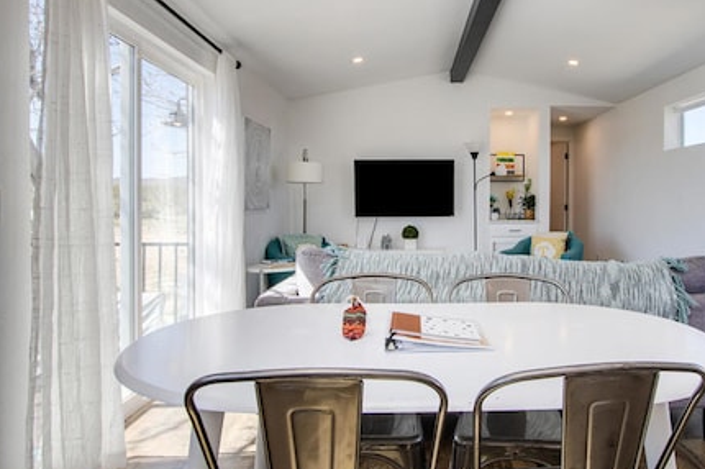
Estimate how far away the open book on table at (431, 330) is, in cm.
125.2
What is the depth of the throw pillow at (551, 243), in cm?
425.8
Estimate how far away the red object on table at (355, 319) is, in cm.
130.0
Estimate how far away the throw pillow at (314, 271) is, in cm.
262.6
